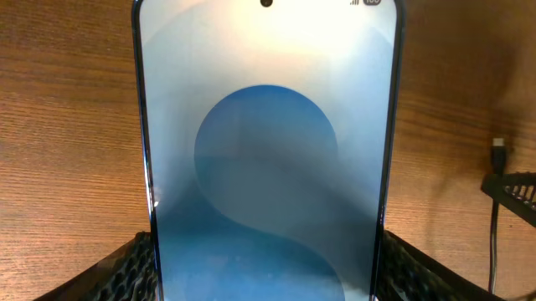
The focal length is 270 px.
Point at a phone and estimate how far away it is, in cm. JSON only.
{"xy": [269, 73], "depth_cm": 7.4}
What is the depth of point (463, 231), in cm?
28.2
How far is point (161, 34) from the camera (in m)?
0.070
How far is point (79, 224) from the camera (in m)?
0.193
